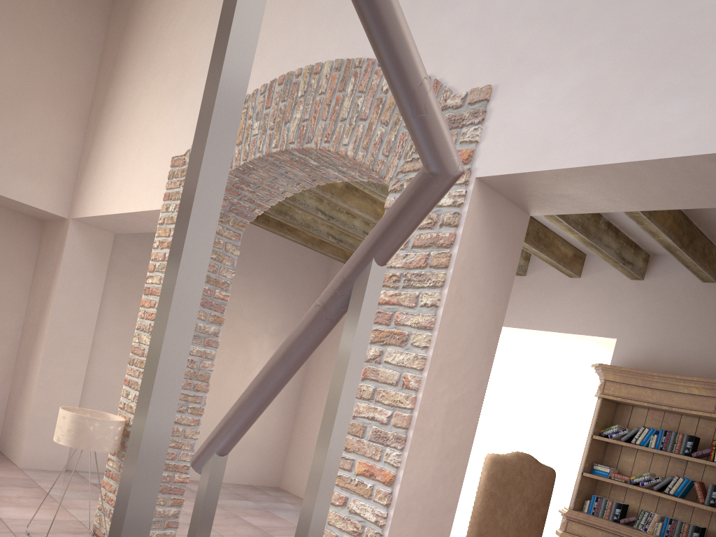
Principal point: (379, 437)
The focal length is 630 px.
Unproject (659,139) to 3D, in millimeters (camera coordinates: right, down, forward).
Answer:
(826, -879, 1867)

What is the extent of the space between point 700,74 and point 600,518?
3.29 m

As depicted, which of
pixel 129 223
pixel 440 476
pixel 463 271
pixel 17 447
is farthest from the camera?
pixel 17 447

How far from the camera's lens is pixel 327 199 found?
4736 mm

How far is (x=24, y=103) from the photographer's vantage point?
5.15 meters

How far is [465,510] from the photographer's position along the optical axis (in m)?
9.35

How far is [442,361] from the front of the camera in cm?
244

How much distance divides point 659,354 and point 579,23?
3045 mm

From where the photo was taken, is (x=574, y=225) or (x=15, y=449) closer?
(x=574, y=225)

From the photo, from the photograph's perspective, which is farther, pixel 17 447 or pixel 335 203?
pixel 17 447

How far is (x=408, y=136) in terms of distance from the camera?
8.57 ft

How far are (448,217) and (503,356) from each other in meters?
7.00

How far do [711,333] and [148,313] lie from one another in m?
3.86

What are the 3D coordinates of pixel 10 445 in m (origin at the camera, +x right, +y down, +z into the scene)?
(-3.44, 0.07, 5.91)

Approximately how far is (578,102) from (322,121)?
141 cm

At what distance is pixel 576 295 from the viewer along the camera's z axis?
524 centimetres

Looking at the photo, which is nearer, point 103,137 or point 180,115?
point 180,115

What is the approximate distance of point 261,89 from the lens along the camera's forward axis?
3471 millimetres

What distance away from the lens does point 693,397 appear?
166 inches

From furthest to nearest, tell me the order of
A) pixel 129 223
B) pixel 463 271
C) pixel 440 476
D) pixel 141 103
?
pixel 129 223 > pixel 141 103 > pixel 440 476 > pixel 463 271

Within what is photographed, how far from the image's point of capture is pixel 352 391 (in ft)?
3.13

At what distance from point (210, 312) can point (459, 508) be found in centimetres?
605

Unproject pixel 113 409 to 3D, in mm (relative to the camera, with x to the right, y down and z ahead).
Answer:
(-2589, -277, 6172)
